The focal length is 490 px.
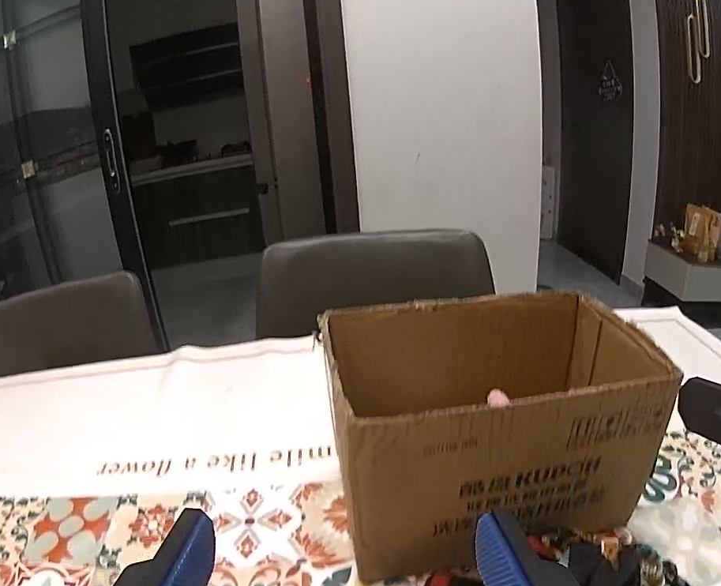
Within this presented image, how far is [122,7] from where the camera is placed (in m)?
2.785

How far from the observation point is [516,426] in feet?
0.844

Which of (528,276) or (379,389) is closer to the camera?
(379,389)

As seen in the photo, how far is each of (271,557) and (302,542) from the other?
28mm

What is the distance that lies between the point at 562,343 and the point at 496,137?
1144 mm

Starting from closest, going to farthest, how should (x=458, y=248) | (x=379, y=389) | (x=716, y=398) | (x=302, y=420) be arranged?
(x=716, y=398) → (x=379, y=389) → (x=302, y=420) → (x=458, y=248)

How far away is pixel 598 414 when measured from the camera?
263mm

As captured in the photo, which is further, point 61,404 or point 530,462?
point 61,404

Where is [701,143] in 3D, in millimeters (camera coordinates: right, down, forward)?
(1883, -948, 2152)

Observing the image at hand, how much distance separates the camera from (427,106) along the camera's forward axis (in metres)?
1.353

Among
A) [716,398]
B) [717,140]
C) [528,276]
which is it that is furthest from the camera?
[717,140]

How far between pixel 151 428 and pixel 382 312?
0.312 meters

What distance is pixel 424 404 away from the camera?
1.359 ft

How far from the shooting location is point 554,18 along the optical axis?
3052 millimetres

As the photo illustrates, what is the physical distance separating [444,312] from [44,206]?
1.601 meters

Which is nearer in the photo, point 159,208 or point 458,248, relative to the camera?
point 458,248

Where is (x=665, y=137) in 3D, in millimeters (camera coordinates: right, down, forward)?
(1606, -920, 2148)

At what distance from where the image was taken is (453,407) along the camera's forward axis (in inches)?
16.52

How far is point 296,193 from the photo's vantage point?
1.610 meters

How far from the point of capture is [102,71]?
1276 millimetres

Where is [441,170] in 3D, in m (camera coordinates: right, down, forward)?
(0.240, -0.376, 1.426)

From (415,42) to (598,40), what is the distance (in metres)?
2.139

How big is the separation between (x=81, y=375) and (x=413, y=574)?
1.859 ft
